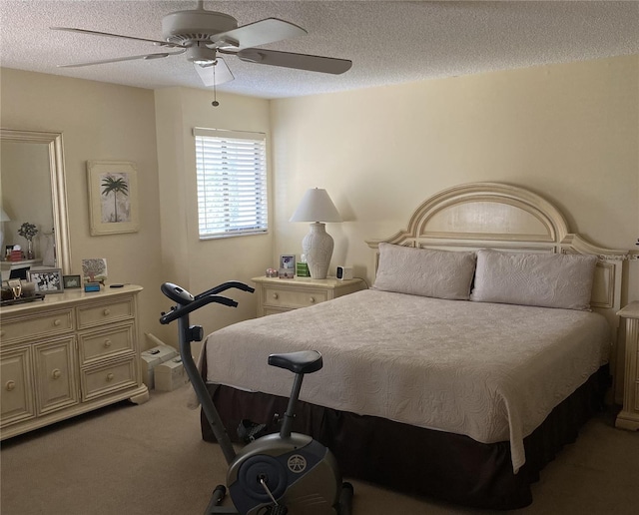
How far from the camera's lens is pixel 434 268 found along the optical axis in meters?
4.65

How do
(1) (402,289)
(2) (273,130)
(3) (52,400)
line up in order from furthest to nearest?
(2) (273,130) > (1) (402,289) > (3) (52,400)

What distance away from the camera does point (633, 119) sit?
13.5 feet

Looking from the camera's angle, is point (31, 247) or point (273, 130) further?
point (273, 130)

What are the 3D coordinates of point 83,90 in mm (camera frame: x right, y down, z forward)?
(-1721, -1219, 4562)

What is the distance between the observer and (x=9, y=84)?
13.5 feet

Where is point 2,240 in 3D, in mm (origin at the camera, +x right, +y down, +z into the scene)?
(-2078, -115, 4105)

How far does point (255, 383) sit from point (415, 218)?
2.17 metres

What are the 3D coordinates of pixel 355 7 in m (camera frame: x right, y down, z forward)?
(0.17, -1.14, 2.85)

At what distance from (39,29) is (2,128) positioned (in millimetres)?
1195

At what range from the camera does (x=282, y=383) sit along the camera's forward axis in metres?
3.35

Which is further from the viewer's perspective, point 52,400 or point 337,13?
point 52,400

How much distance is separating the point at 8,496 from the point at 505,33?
3.53m

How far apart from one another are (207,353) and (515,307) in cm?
205

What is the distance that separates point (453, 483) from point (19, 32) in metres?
3.07

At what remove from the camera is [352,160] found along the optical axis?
17.7 ft

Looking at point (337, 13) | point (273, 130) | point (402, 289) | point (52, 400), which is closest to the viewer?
point (337, 13)

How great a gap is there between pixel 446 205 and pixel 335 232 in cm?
111

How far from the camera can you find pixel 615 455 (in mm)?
3441

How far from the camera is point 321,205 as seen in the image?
5211 millimetres

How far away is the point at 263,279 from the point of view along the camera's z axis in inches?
214

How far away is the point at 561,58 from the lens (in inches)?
162

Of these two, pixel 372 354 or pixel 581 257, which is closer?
pixel 372 354
